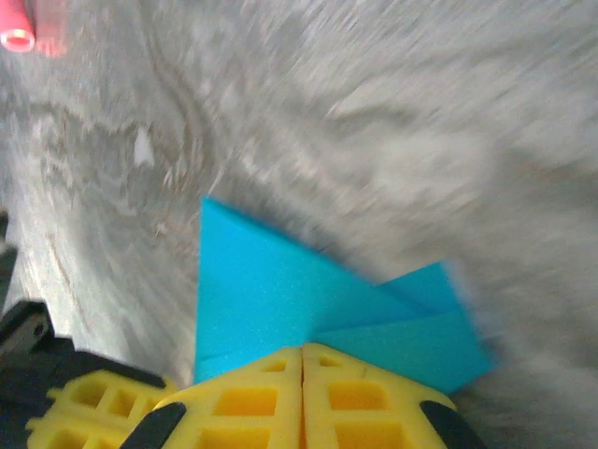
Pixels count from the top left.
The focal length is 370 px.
Work out how far the surface at column 26, row 231 is from the camera's viewpoint.

About 412 mm.

What's the camera depth reading for the surface at column 175, row 312?

About 155 mm.

Depth estimate for the surface at column 76, row 109, please.

About 229 mm.

Depth estimate for the surface at column 26, row 218, please.

About 403 mm.

